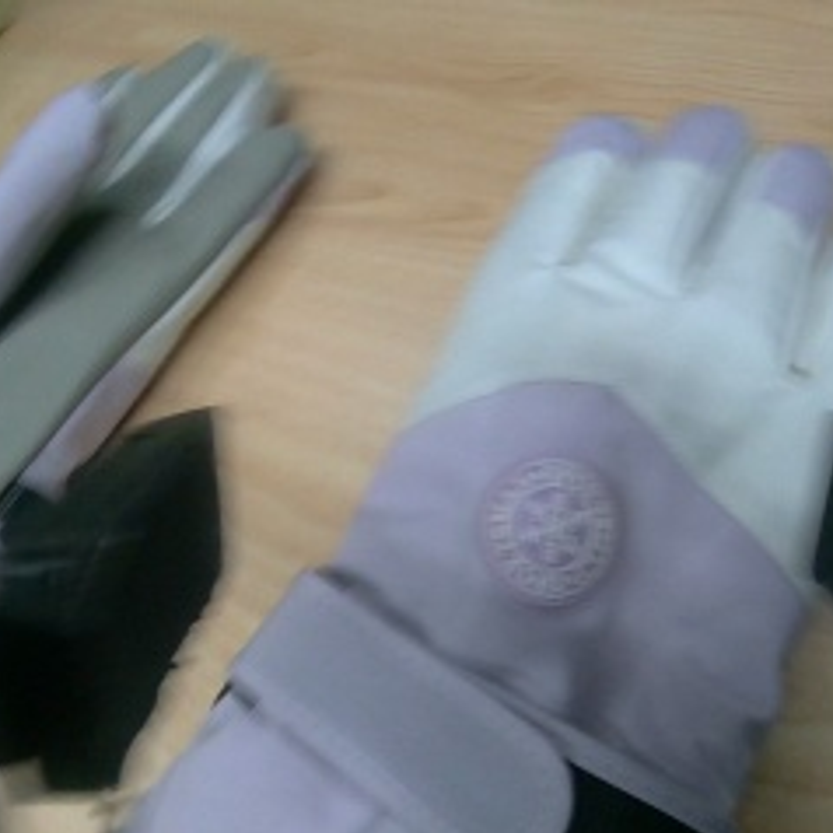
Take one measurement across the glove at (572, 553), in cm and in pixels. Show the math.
Real size ≈ 9.3 cm
Opposite edges: (397, 444), (777, 680)
Size in the image = √((777 - 397)² + (680 - 444)²) = 447 px
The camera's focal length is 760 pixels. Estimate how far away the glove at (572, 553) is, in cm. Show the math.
Distance = focal length × real size / size in the image = 760 × 9.3 / 447 = 15.8 cm
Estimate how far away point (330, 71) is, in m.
0.299
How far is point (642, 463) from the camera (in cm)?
16.4
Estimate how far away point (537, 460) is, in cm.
16.5
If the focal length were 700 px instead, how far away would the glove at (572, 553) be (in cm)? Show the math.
Distance = focal length × real size / size in the image = 700 × 9.3 / 447 = 14.6 cm
